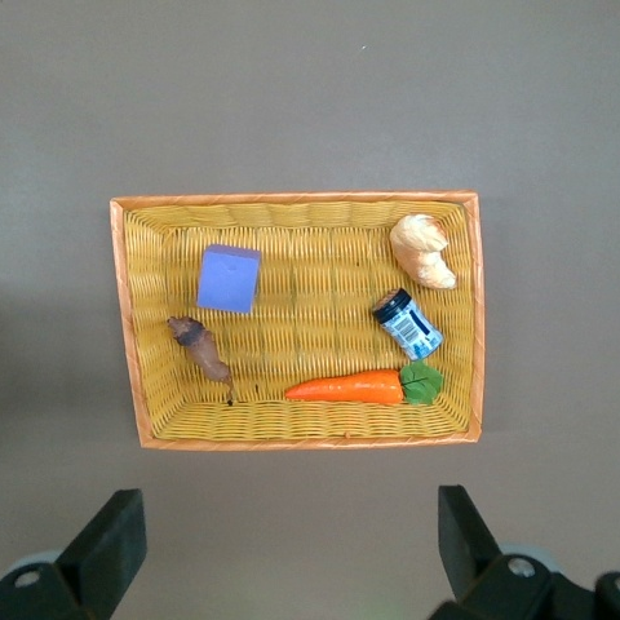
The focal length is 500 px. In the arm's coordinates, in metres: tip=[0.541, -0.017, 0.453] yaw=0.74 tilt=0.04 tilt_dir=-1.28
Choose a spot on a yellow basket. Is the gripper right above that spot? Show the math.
Yellow basket: at (297, 203)
Spot straight below the gripper: (319, 305)
Gap right in the picture ≈ -0.021 m
Gap up in the picture ≈ 0.118 m
Picture right, in the arm's axes = (cos(yaw), sin(yaw)) = (cos(0.74), sin(0.74)) = (0.738, 0.674)
Picture up, in the arm's axes = (-sin(yaw), cos(yaw)) = (-0.674, 0.738)
Move = gap right × picture right + gap up × picture up = -0.021 × (0.738, 0.674) + 0.118 × (-0.674, 0.738) = (-0.095, 0.073) m
New position = tip + move = (0.541, -0.017) + (-0.095, 0.073) = (0.446, 0.056) m
Distance to move = √((-0.095)² + 0.073²) = 0.120 m
Lined up (within 0.02 m)? 0.120 ≥ 0.02, so no
